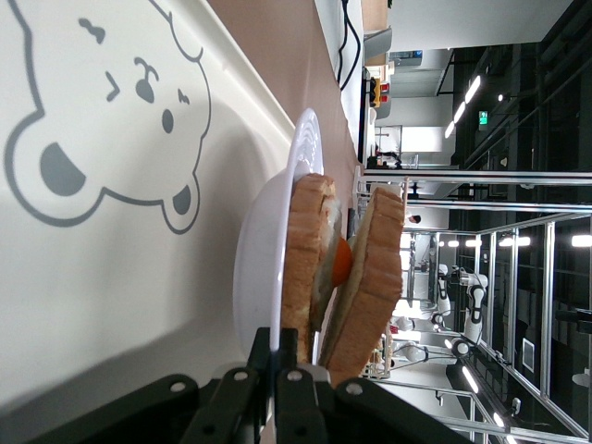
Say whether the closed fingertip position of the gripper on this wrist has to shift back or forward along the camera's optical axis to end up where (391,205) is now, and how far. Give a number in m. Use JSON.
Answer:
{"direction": "forward", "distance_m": 0.029}

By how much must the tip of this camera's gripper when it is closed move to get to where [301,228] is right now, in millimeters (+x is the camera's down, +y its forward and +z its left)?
(-61, 0, -11)

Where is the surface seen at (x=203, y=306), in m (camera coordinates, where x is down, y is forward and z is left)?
(0.046, 0.203, 0.054)

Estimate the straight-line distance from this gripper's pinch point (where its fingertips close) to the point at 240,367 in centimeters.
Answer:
4.3

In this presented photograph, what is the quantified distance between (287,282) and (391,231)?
5.7 cm

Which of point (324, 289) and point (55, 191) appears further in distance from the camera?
point (324, 289)

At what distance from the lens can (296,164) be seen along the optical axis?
0.580 feet

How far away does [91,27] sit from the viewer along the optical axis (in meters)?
0.119

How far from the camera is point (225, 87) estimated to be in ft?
0.721

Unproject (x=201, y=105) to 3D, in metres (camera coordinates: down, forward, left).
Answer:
(-0.065, 0.192, 0.053)

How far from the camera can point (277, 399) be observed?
0.353 ft

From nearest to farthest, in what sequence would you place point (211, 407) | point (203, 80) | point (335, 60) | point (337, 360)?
point (211, 407) < point (337, 360) < point (203, 80) < point (335, 60)

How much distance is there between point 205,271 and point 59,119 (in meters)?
0.114

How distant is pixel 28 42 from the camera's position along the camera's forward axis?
0.324 ft

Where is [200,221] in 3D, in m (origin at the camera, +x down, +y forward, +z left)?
(-0.003, 0.197, 0.054)

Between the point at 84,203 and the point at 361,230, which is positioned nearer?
the point at 84,203

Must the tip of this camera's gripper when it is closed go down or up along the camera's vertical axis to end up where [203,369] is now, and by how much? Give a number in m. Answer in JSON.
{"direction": "down", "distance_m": 0.021}

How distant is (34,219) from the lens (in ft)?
0.336

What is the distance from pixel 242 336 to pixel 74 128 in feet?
0.356

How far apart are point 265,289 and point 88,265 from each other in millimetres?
68

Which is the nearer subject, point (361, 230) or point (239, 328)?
point (239, 328)

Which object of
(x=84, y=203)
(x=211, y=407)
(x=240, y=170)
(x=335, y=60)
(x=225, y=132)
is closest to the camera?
(x=211, y=407)

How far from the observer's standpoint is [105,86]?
126 millimetres

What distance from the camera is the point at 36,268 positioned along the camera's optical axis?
0.104m

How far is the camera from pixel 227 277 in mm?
233

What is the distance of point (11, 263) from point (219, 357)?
152mm

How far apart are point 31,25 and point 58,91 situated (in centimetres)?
1.7
